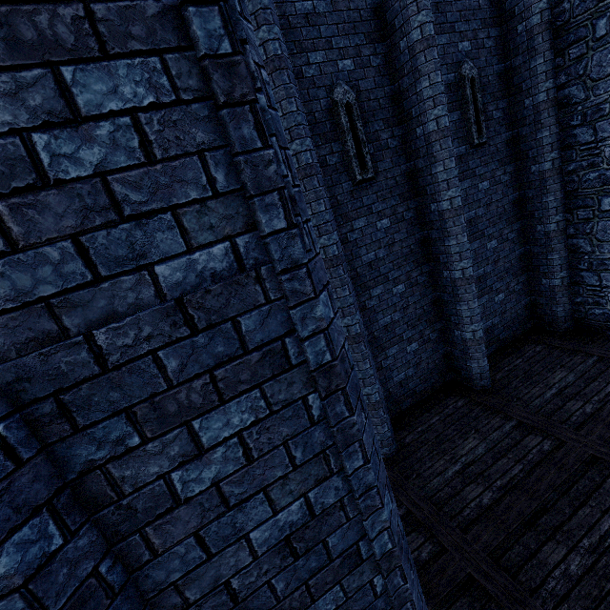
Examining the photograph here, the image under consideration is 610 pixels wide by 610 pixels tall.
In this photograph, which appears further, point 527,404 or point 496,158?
point 496,158

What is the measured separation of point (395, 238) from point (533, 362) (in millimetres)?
4898

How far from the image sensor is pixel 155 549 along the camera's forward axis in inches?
57.2

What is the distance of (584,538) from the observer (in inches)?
163

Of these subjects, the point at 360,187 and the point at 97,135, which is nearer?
the point at 97,135

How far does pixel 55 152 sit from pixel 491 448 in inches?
288

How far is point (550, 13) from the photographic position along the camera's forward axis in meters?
6.47

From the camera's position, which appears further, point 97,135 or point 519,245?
point 519,245

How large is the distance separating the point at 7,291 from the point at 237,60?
1.29 metres

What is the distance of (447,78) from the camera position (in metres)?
6.64

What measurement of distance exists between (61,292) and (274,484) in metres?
1.38

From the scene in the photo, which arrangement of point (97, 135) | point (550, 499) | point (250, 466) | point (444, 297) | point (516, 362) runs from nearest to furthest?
point (97, 135), point (250, 466), point (550, 499), point (444, 297), point (516, 362)

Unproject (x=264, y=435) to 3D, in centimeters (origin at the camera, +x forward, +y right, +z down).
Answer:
(160, -21, 68)

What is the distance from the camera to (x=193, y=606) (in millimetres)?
1572

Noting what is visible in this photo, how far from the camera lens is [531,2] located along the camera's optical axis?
21.1 ft

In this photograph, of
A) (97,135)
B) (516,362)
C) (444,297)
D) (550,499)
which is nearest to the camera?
(97,135)

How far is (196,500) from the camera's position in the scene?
150 cm

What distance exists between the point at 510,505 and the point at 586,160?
294 inches

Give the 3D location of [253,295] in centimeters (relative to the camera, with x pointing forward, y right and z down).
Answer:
(147, -25, -4)

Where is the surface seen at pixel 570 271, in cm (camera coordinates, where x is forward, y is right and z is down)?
(805, 700, -89)

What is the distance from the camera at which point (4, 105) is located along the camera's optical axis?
104 cm

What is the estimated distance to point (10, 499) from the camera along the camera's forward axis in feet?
3.60

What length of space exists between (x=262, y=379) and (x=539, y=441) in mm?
6536
